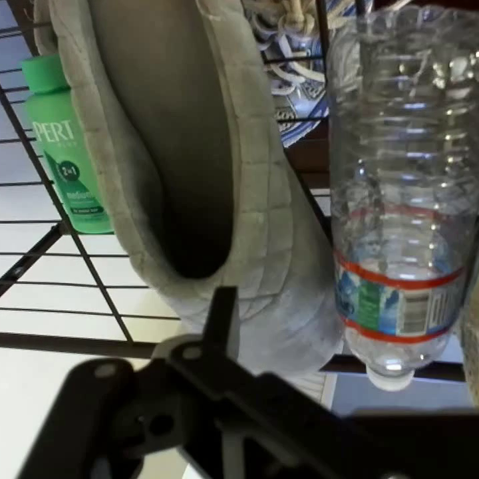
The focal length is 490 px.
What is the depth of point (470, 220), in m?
0.20
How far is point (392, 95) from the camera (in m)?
0.19
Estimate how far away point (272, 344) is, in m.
0.25
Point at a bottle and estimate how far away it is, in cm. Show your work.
Pixel: (56, 128)
Edges: (35, 57), (88, 232)
Apparent size = √((88 - 35)² + (232 - 57)²) = 183 px
True size ≈ 9.9 cm
Depth = focal length · true size / apparent size = 490 · 9.9 / 183 = 26.5 cm
